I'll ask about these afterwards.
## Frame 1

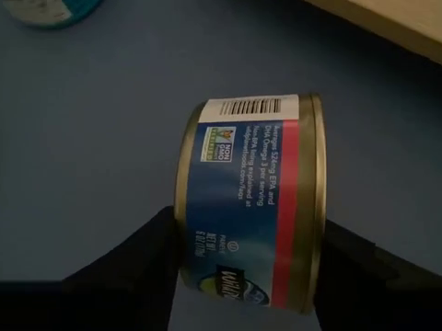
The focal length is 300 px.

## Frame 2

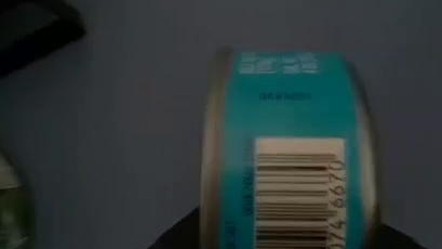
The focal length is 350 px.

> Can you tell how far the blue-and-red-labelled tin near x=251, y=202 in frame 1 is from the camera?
0.082 m
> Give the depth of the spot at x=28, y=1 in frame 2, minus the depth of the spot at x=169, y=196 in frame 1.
-0.036 m
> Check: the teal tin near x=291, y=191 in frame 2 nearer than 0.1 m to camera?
yes
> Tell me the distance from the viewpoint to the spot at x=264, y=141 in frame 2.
0.069 m
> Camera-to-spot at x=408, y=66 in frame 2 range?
0.151 m
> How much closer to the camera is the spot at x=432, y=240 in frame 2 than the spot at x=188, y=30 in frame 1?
0.056 m
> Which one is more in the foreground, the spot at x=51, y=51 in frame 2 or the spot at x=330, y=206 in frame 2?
the spot at x=330, y=206 in frame 2
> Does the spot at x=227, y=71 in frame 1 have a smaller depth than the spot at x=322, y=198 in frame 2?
no
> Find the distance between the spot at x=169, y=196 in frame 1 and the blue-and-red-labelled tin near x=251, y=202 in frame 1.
0.097 m
